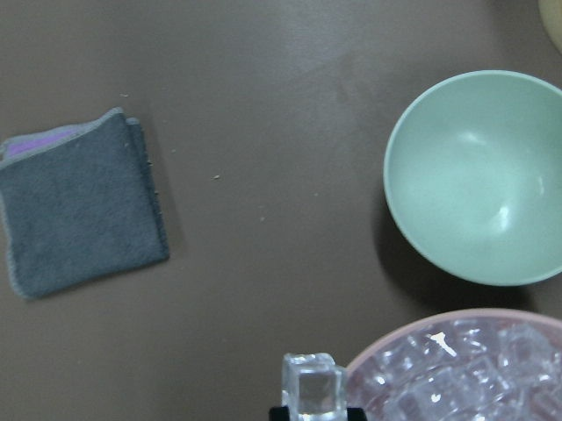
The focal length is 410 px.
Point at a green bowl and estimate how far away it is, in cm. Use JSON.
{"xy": [472, 160], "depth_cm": 30.1}
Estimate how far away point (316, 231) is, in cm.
31.0
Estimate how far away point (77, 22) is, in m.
0.354
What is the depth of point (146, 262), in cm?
31.3
